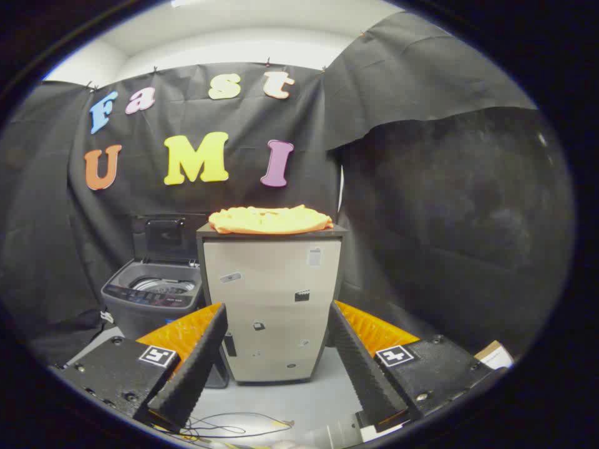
Estimate how far the clothes located at x=269, y=219 lies from the grey washing machine located at x=153, y=299 in the physical scene. [meters]
The direct distance between the grey washing machine located at x=153, y=299 and the clothes located at x=269, y=219 works out to 0.469 m.

Please tell me the depth of the grey washing machine located at x=153, y=299 as seen from the camera. [meters]
In this image, the depth of the grey washing machine located at x=153, y=299 is roughly 0.458 m.

distance from camera to the pale cabinet located at x=272, y=306, in meters?
The camera sees the pale cabinet located at x=272, y=306 at a depth of 0.501 m.

For this image, is the clothes located at x=269, y=219 less than 1 m away from the camera? True or false?
true

When you look at this picture and think about how far things are from the camera, which would you say is nearer, the spot at pixel x=156, y=352 or the spot at pixel x=289, y=308?
Of the two, the spot at pixel x=156, y=352 and the spot at pixel x=289, y=308, the one nearest the camera is the spot at pixel x=156, y=352.

Is the spot at pixel x=257, y=324 set back farther from the camera than the spot at pixel x=294, y=119? True or false?
false

